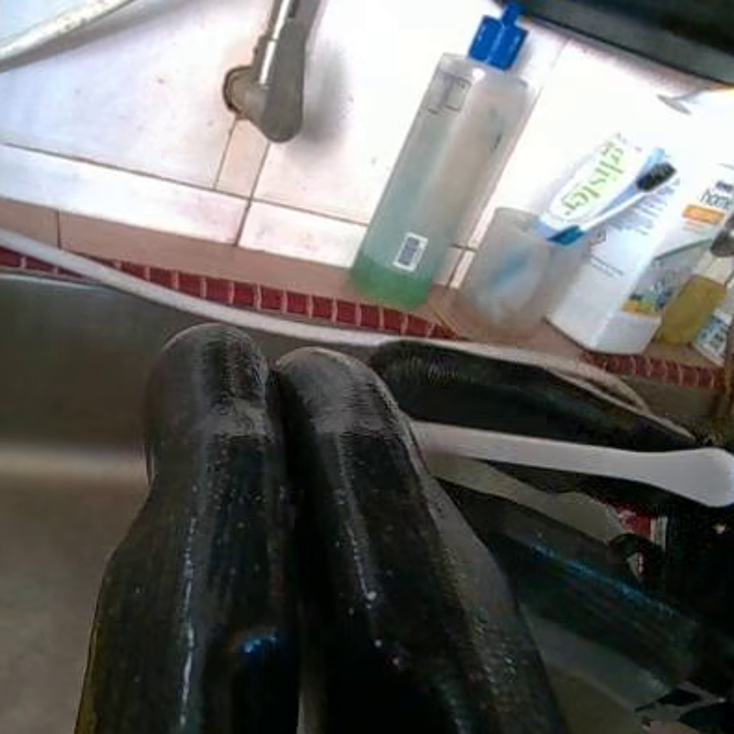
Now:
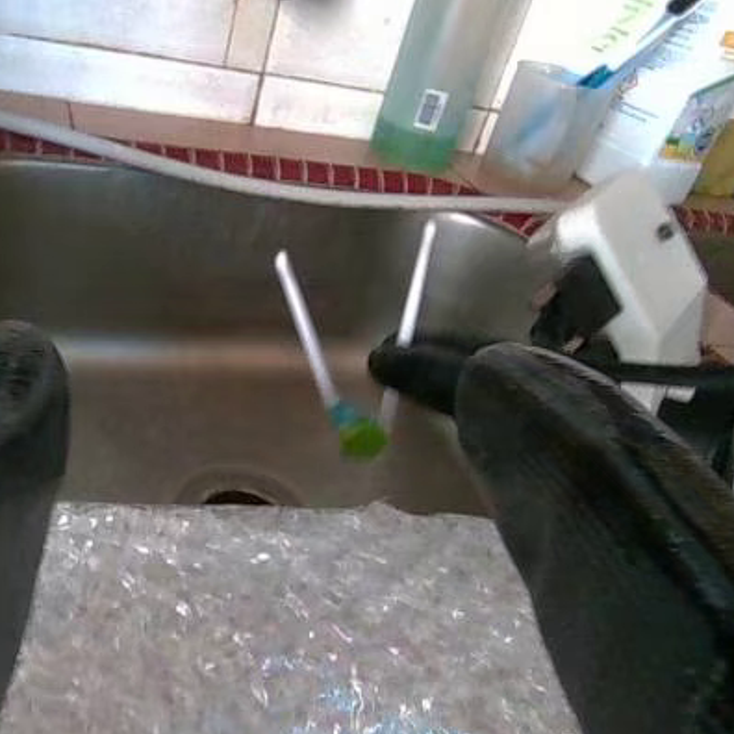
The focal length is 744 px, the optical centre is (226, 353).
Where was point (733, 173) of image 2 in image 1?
[689, 324]
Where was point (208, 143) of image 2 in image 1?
[192, 266]
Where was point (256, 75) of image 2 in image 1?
[244, 199]
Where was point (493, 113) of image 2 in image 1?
[470, 252]
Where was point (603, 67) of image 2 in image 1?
[575, 227]
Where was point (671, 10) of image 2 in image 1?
[640, 185]
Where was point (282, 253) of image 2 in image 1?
hidden
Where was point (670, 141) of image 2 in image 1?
[633, 297]
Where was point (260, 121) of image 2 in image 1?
[244, 243]
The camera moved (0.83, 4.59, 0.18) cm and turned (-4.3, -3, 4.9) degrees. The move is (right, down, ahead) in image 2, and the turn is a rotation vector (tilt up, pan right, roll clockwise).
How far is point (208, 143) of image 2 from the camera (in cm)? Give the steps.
Match in image 1: (192, 266)
Lens distortion: small
Without the rotation = (192, 266) rotated by (4.3, 3, -4.9) degrees = (221, 211)
Disparity in y = 211 - 143 = 68 px
Pixels from centre = 211 - 353 = -142 px
Depth = (focal length × move down - pixels from centre × move ahead) / disparity = (744 × 4.59 - (-142) × 0.18) / 68 = (3414.96 - (-25.56)) / 68 = 3440.52 / 68 = 50.6 cm
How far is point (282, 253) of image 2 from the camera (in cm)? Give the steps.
Match in image 1: hidden, so can't triangulate
Depth ≈ 51.5 cm
